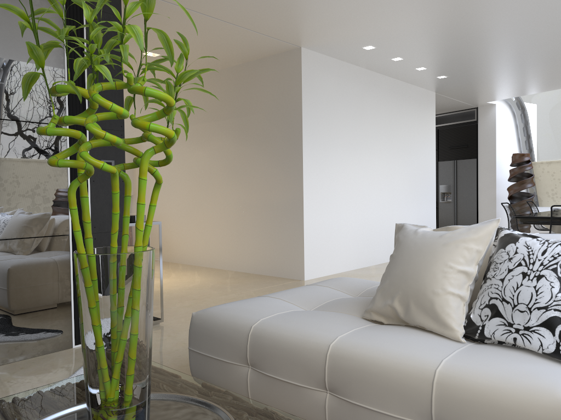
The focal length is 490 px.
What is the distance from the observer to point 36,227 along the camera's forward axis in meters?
3.29

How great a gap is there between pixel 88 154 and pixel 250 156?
564cm

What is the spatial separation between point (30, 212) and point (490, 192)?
9281mm

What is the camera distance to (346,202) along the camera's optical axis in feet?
22.1

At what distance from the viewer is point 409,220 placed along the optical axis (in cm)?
813

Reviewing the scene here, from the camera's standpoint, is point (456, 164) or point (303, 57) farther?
point (456, 164)

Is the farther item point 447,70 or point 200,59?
point 447,70

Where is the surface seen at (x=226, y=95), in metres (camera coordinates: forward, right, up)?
(6.93, -0.77, 1.64)

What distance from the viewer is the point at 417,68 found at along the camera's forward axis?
712cm

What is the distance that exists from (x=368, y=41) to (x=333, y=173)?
1.71 meters

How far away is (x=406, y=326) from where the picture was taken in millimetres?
2167

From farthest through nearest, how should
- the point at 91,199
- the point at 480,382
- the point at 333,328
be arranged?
the point at 91,199 > the point at 333,328 > the point at 480,382

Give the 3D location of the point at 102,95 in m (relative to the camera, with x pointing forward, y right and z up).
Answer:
(3.63, -1.33, 0.85)

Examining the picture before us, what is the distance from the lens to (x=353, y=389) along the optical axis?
1.89 meters

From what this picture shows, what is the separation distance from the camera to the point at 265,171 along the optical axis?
21.2 ft

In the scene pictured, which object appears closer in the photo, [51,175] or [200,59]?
[51,175]

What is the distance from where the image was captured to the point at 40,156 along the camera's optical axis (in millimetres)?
3305

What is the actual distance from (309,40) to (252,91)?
118 centimetres

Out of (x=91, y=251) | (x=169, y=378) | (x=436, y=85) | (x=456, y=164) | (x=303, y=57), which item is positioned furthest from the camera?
(x=456, y=164)

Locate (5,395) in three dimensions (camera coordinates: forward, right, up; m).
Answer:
(2.67, -1.51, -1.02)

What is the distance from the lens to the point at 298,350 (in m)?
2.09

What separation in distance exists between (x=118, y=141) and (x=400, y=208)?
7210 mm

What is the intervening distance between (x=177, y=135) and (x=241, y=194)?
540 cm
